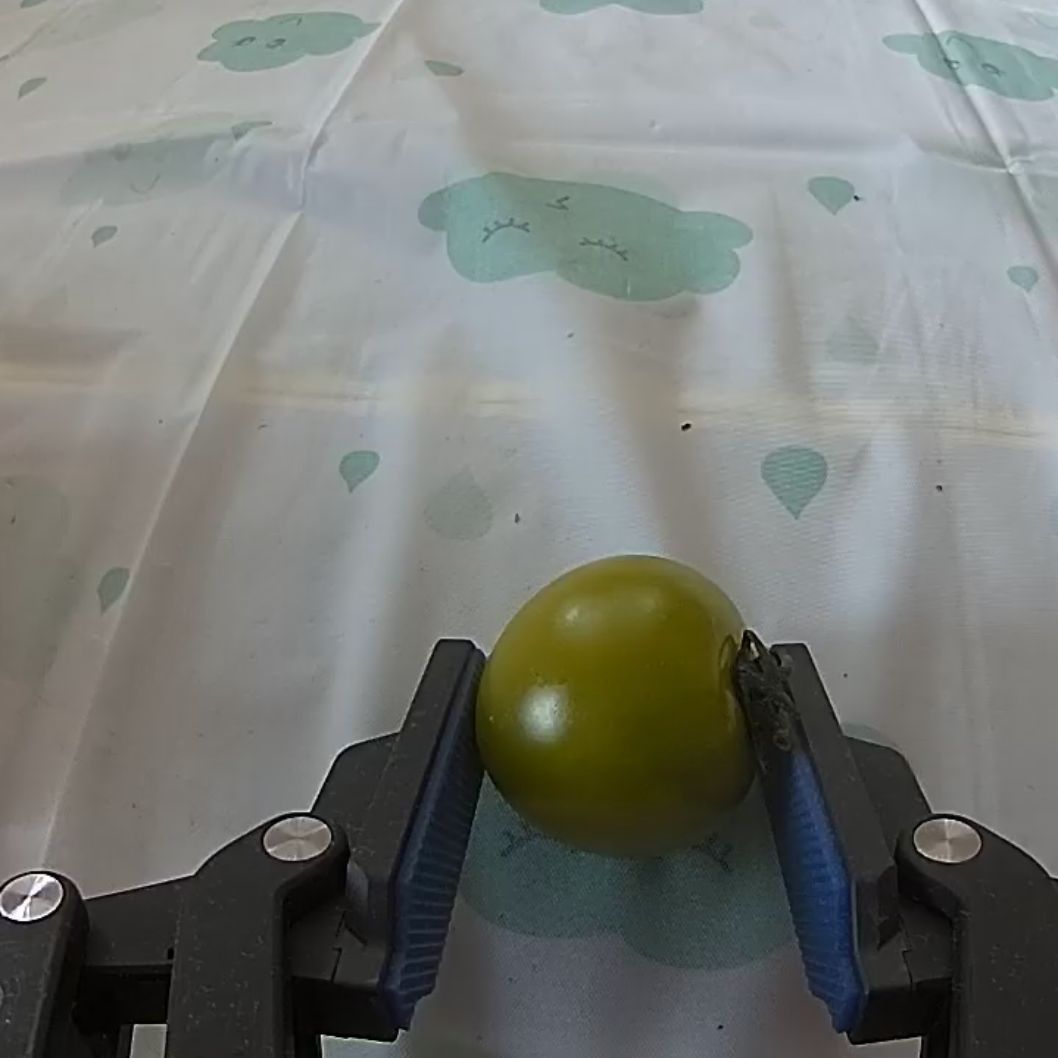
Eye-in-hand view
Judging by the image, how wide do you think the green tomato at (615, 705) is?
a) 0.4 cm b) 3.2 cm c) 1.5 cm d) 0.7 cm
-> b
